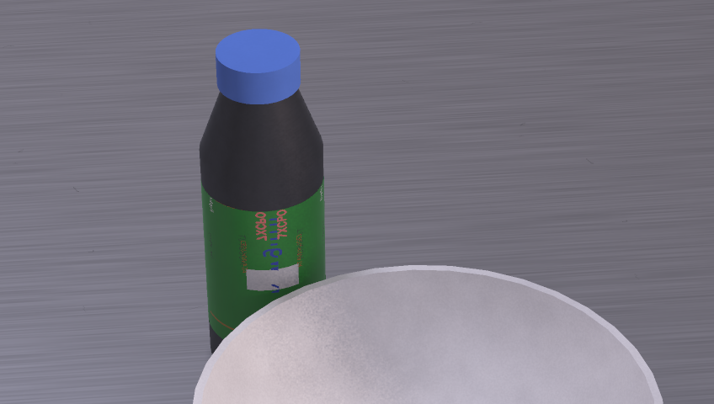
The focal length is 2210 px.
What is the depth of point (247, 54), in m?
0.780
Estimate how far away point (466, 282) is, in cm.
82.1
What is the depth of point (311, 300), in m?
0.813
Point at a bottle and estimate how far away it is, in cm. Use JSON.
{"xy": [259, 181], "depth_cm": 78.7}
